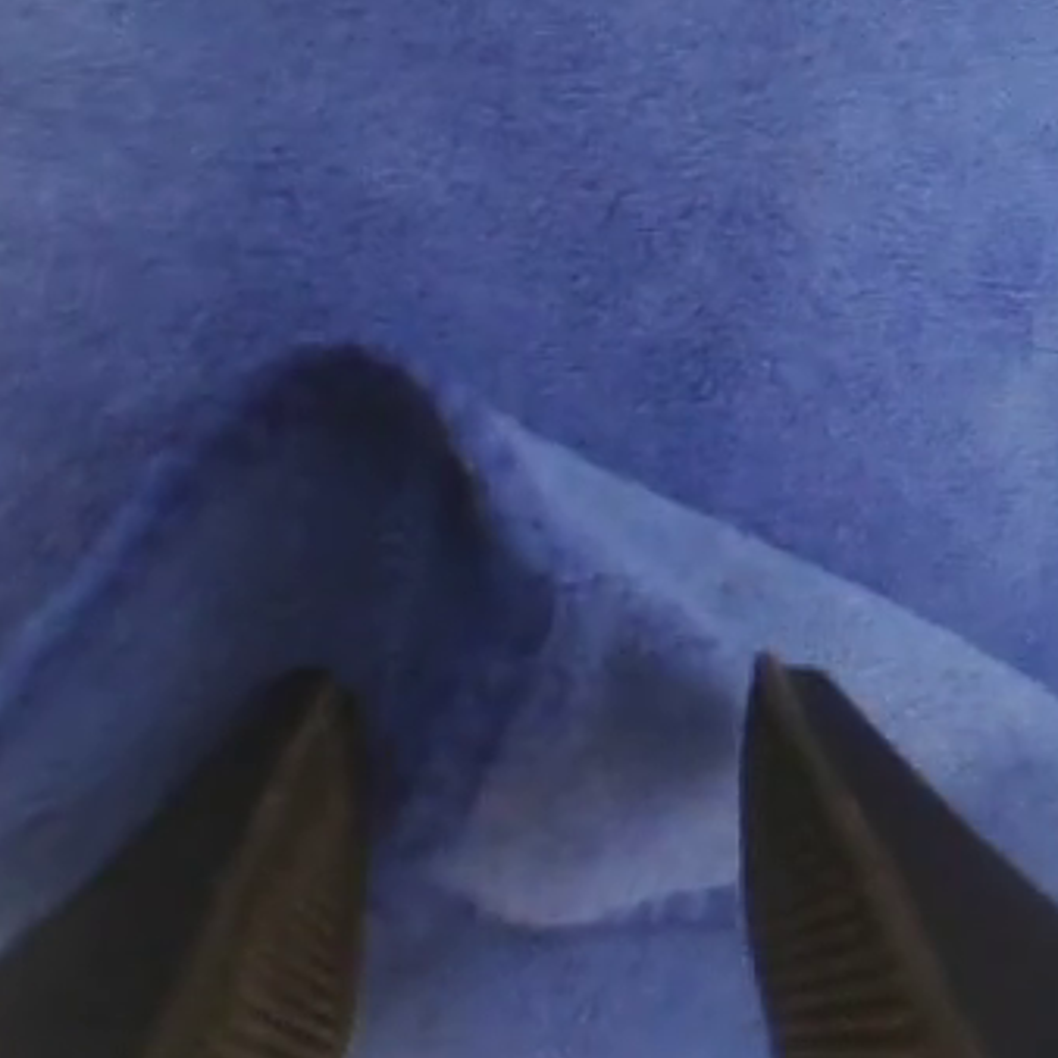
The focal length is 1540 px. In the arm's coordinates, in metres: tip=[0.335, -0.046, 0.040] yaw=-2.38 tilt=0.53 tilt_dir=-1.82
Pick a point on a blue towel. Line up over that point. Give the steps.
Blue towel: pixel (524, 205)
Spot straight below the gripper: (488, 736)
Error right in the image ≈ 0.008 m
Error up in the image ≈ 0.045 m
Image right, in the arm's axes = (cos(yaw), sin(yaw)) = (cos(-2.38), sin(-2.38)) = (-0.724, -0.690)
Image up, in the arm's axes = (-sin(yaw), cos(yaw)) = (0.690, -0.724)
Move = error right × image right + error up × image up = 0.008 × (-0.724, -0.690) + 0.045 × (0.690, -0.724) = (0.025, -0.038) m
New position = tip + move = (0.335, -0.046) + (0.025, -0.038) = (0.360, -0.084) m
Distance to move = √(0.025² + (-0.038)²) = 0.045 m
Lined up before moving (within 0.02 m)? 0.045 ≥ 0.02, so no
